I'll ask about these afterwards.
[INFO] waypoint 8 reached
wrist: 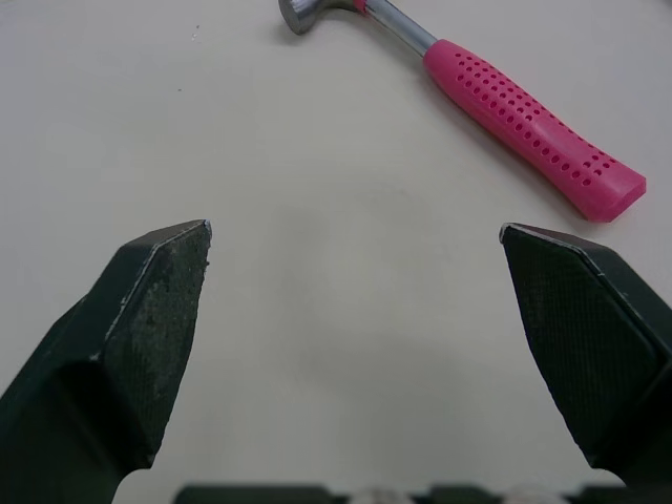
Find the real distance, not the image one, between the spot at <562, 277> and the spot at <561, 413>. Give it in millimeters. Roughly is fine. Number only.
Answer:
25
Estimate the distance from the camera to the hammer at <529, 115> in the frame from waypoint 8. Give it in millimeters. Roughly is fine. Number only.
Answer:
165
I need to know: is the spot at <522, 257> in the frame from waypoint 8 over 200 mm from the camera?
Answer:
nope
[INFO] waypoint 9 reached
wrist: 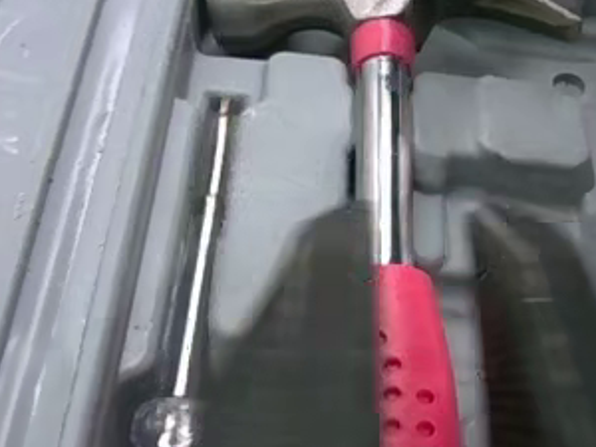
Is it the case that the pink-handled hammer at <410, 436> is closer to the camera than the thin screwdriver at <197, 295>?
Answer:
yep
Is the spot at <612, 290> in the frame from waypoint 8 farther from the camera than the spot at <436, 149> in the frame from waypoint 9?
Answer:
nope
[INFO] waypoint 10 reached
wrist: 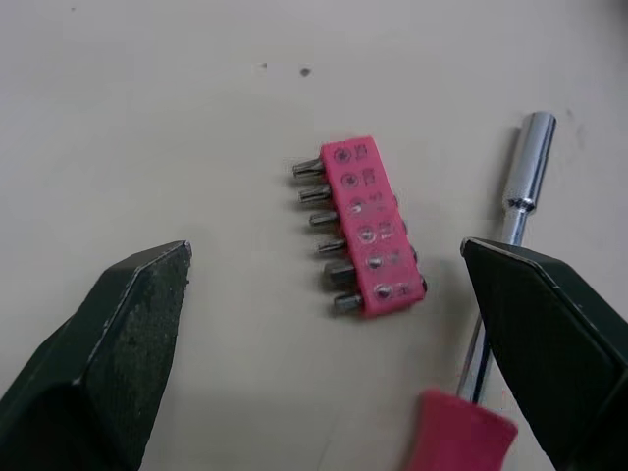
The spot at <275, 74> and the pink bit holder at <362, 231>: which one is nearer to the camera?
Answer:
pink bit holder at <362, 231>
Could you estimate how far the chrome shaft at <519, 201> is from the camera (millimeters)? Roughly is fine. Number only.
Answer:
115
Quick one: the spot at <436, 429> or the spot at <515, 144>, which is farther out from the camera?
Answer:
spot at <515, 144>
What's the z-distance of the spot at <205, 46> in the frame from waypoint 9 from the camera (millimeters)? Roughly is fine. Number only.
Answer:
164
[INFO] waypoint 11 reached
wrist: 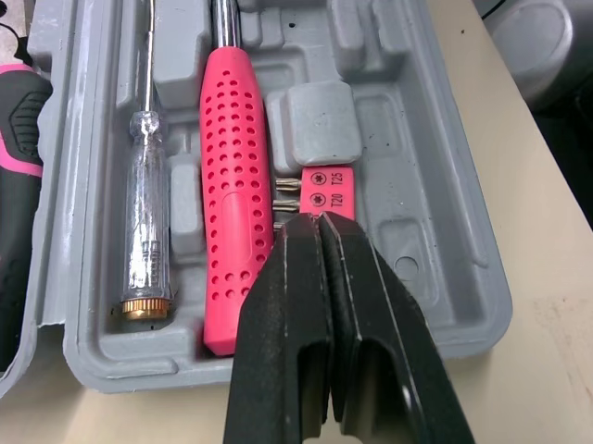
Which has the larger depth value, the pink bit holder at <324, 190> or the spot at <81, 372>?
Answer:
pink bit holder at <324, 190>
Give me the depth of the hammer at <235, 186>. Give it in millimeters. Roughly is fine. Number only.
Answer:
112
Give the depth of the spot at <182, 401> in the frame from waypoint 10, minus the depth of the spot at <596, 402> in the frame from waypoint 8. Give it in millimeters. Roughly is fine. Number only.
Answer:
30
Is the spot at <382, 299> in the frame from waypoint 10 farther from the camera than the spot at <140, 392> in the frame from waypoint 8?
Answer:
yep
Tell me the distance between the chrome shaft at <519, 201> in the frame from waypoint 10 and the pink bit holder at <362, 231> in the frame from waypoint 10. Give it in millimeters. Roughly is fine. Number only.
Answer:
50
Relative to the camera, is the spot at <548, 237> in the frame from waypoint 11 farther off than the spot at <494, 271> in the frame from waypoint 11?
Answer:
yep
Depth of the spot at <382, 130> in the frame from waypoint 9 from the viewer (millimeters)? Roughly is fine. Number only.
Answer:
136
